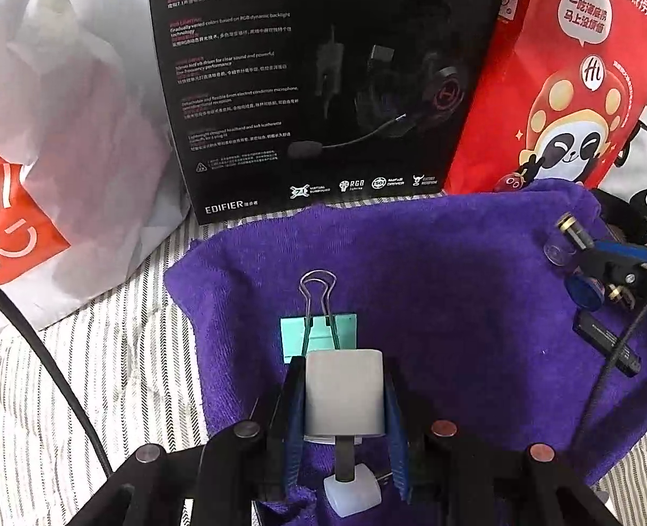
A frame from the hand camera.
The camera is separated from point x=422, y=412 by 8 centimetres.
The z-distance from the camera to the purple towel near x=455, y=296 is 21 centimetres.
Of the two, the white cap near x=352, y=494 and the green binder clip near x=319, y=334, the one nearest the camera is the white cap.
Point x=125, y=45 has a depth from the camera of 12 centimetres.
